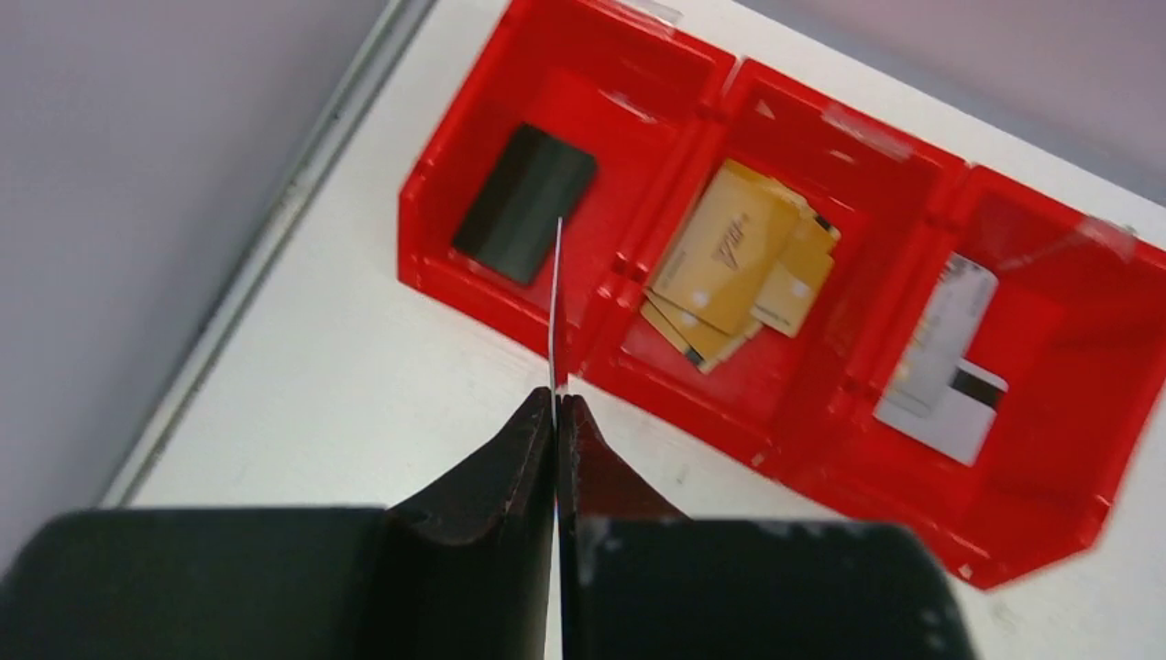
Locate a silvery-grey card with one point. It may not be in the frame, in which case answer "skip". Answer: 942,360
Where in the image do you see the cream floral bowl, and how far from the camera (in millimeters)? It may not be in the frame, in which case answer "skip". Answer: skip
Give a pixel on a black card, and its distance along the optical axis in millimeters. It may not be in the frame, in which case answer "skip". Answer: 523,204, 363 mm
